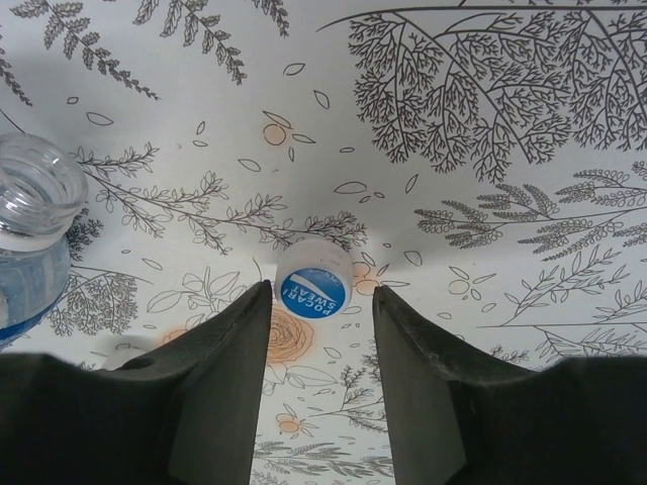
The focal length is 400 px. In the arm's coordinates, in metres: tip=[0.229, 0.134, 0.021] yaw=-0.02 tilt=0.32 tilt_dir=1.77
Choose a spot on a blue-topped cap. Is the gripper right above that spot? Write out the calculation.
Blue-topped cap: pixel (313, 286)
Spot straight below the gripper: (320, 291)
Offset right in the picture ≈ -0.002 m
Offset up in the picture ≈ 0.005 m
Picture right, in the arm's axes = (cos(yaw), sin(yaw)) = (cos(-0.02), sin(-0.02)) = (1.000, -0.020)
Picture up, in the arm's axes = (-sin(yaw), cos(yaw)) = (0.020, 1.000)
Move = offset right * picture right + offset up * picture up = -0.002 * (1.000, -0.020) + 0.005 * (0.020, 1.000) = (-0.002, 0.005) m
Target = tip + move = (0.229, 0.134) + (-0.002, 0.005) = (0.227, 0.139) m
Distance to move = sqrt((-0.002)^2 + 0.005^2) = 0.005 m
Lined up (within 0.02 m)? 0.005 < 0.02, so yes
